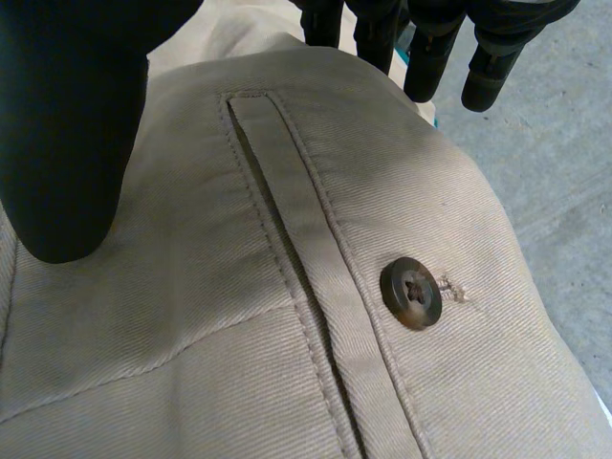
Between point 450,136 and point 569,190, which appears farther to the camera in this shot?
point 450,136

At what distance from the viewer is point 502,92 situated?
68.0 cm

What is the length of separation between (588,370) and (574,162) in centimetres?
31.4

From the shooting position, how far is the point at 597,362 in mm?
534

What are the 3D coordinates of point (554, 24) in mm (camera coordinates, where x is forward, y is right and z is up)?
(635, 428, 344)

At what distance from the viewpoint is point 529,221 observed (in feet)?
2.032

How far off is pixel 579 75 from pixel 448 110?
8.48 inches

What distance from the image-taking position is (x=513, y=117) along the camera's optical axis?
65.9 cm

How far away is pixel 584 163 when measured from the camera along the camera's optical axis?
578 millimetres

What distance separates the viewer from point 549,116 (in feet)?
2.035

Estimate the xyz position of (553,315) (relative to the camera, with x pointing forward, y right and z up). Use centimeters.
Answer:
(57.9, 38.8, -13.8)

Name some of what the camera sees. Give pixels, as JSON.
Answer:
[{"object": "button", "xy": [412, 292]}, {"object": "pocket slit", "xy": [276, 220]}]

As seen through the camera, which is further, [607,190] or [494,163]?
[494,163]

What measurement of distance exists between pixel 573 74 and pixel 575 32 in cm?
7.1

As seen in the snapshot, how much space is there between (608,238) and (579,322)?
0.429 feet

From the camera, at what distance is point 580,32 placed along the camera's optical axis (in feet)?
1.992

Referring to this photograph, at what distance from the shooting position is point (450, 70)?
0.755m
